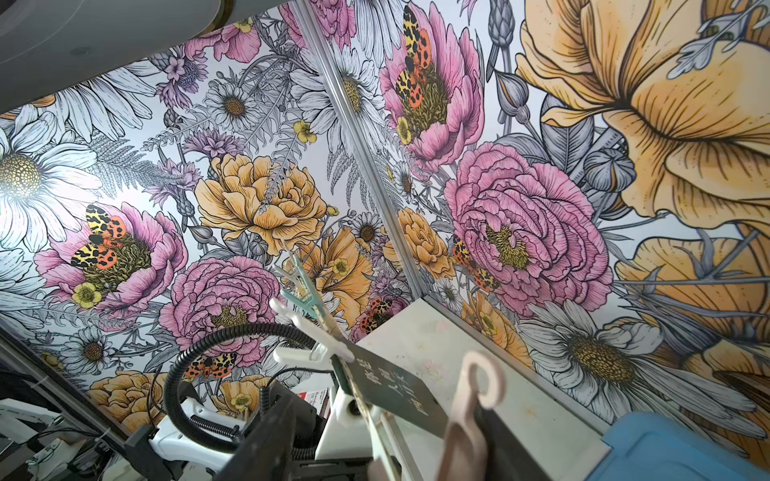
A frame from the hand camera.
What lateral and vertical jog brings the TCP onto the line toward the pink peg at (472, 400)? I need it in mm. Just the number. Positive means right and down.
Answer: [22, -29]
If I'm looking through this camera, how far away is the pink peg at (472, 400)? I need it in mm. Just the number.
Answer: 65
